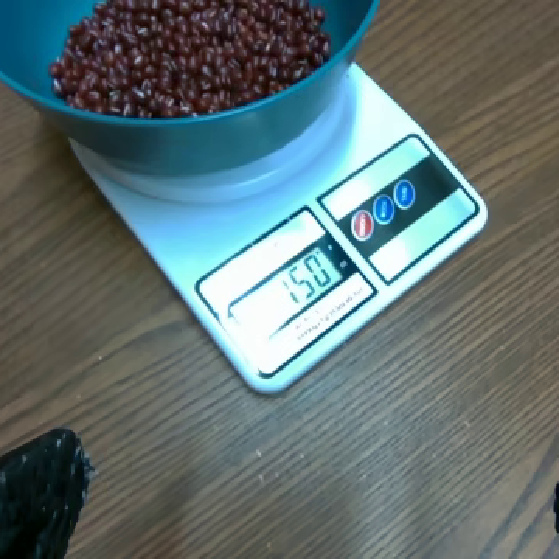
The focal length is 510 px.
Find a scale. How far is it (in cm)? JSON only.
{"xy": [291, 239], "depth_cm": 24.3}
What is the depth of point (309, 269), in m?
0.240
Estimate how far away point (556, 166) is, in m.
0.293
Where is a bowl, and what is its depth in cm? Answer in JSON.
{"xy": [11, 30], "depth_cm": 20.8}
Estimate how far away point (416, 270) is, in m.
0.247
